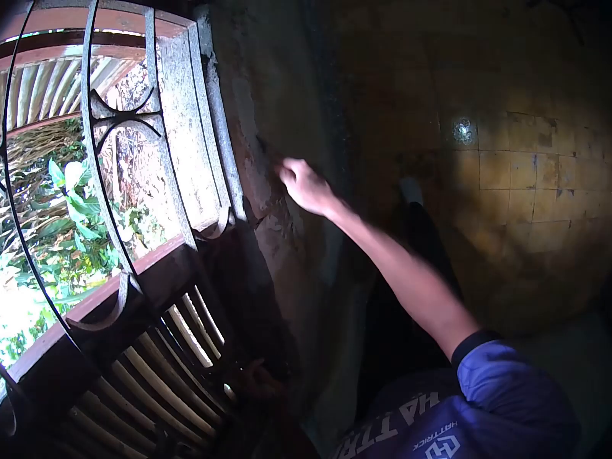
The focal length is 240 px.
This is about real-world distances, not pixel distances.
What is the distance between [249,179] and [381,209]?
0.838 metres

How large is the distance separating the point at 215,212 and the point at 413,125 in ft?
3.095

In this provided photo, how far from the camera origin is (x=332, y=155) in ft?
3.605

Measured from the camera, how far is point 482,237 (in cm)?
103.9

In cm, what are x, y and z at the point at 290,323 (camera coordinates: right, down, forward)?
(-3.6, 21.2, 50.4)

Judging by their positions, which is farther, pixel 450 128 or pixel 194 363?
pixel 450 128

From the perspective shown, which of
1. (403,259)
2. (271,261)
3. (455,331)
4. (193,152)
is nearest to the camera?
(455,331)

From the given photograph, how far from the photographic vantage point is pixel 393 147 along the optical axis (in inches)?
39.04

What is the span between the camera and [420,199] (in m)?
1.032

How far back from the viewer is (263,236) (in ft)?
1.432

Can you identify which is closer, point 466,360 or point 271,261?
point 466,360

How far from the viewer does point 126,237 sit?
1639 mm

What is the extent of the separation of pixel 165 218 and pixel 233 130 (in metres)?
1.742

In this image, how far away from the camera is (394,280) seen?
1.085 ft

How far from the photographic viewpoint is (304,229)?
25.01 inches

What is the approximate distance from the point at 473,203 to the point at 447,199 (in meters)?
0.165

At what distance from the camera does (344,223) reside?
34.2 centimetres

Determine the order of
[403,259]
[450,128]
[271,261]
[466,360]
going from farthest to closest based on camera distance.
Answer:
[450,128]
[271,261]
[403,259]
[466,360]

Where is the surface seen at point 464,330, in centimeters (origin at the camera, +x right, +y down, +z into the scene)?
(20.3, 12.9, 23.0)

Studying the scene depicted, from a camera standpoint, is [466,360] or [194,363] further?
[194,363]

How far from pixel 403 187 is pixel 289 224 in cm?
72.1

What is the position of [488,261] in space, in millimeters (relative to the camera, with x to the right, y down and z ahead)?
(1086, 191, 1078)

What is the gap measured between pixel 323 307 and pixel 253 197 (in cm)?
53.0
